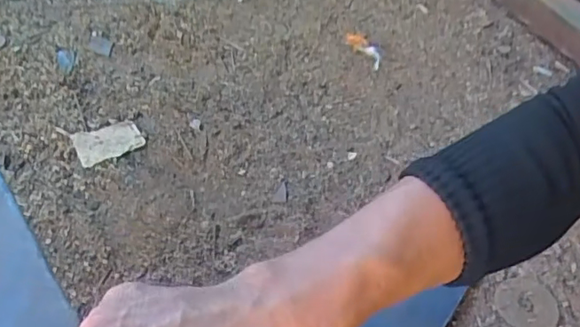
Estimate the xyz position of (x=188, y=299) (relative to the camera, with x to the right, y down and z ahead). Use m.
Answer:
(-0.046, 0.062, 0.252)

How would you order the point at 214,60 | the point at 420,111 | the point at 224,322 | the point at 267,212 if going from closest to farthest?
1. the point at 224,322
2. the point at 267,212
3. the point at 420,111
4. the point at 214,60

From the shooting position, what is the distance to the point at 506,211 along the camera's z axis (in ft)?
1.013

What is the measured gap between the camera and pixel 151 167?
688 mm

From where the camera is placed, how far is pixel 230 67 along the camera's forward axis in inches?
33.58

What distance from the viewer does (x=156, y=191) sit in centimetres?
66.1

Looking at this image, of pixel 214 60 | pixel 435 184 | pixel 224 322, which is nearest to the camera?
pixel 224 322

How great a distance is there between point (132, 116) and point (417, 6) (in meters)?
0.551

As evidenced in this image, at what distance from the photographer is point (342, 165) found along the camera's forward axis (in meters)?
0.703

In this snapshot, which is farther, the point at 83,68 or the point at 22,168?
the point at 83,68

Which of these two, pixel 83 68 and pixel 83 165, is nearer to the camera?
pixel 83 165

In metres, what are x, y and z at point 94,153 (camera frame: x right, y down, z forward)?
(-0.243, -0.013, 0.691)

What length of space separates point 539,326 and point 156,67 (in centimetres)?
61.4

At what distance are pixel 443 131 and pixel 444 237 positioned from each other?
0.498m

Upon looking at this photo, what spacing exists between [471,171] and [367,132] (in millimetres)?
442

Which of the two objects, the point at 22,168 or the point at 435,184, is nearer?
the point at 435,184

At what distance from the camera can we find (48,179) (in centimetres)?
66.2

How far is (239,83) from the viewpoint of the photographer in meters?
0.816

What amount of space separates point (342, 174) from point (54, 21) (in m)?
0.570

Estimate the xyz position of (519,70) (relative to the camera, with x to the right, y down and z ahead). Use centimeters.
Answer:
(35.5, -14.3, 85.9)

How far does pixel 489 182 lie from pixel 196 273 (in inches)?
14.28

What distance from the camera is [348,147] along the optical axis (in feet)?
2.379

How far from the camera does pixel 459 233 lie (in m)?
0.296
